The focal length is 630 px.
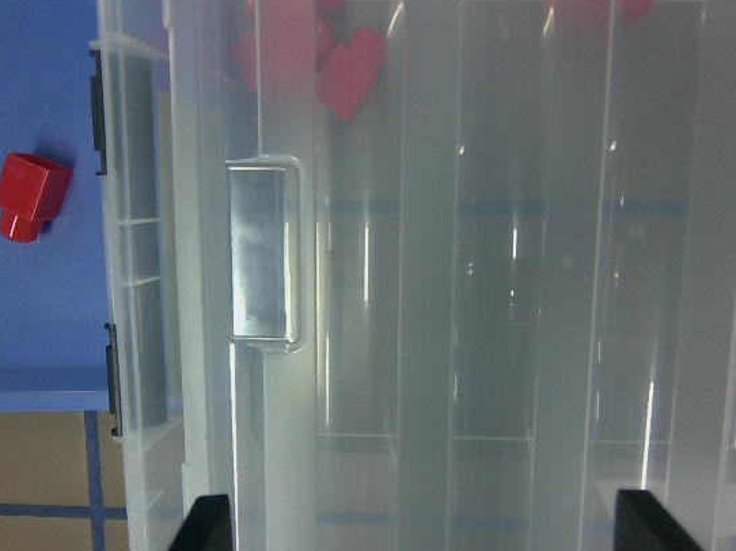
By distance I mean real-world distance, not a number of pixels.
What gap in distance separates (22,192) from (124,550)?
27.9 cm

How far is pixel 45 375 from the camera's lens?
45.6 cm

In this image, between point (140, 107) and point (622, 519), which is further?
point (140, 107)

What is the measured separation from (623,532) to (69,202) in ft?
1.375

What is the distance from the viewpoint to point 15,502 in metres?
0.482

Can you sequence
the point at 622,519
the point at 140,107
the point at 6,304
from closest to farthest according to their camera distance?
the point at 622,519, the point at 140,107, the point at 6,304

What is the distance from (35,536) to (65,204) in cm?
26.0

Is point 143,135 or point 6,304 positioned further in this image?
point 6,304

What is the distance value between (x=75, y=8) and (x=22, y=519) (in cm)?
37.9

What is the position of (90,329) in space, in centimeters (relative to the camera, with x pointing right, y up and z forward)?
(-20.1, -3.9, 45.7)

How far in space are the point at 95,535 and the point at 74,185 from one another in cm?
26.7

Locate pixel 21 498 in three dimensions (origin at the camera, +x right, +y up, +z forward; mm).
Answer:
(-266, -171, 482)

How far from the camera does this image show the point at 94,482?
47.6 centimetres

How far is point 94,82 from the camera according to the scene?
0.273m

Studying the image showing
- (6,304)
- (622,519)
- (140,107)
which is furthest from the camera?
(6,304)

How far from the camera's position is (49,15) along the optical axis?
0.425 metres

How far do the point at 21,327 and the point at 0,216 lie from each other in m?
0.084

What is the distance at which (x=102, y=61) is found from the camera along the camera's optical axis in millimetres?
265

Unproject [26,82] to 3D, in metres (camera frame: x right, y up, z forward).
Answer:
(-0.234, 0.133, 0.433)

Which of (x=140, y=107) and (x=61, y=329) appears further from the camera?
(x=61, y=329)

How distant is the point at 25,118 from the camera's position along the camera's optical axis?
0.437 meters

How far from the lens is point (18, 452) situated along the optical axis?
18.70 inches

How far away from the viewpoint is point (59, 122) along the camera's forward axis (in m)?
0.436
